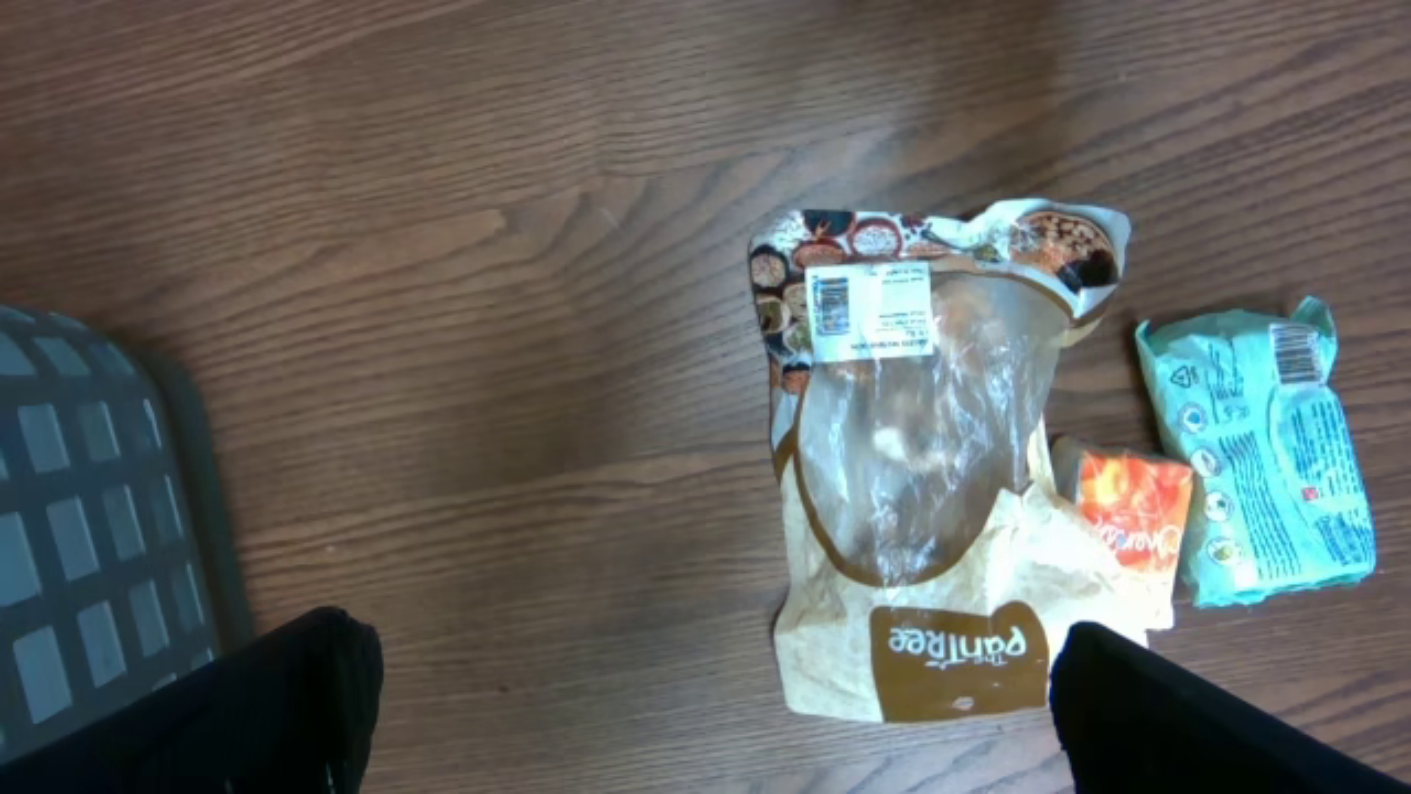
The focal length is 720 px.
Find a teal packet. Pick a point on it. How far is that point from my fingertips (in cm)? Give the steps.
Where the fingertips would meet: at (700, 652), depth ≈ 9.5 cm
Teal packet: at (1237, 365), depth ≈ 29.6 cm
Ahead = object depth − fingertip depth = 29.6 − 9.5 = 20.1 cm
Right of the fingertips ≈ 22.2 cm
Down from the fingertips ≈ -4.8 cm
Distance = √(ahead² + right² + down²) = √(20.1² + 22.2² + (-4.8)²) = 30.3 cm
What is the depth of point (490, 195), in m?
0.318
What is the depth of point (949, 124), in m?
0.311
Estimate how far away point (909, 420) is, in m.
0.287
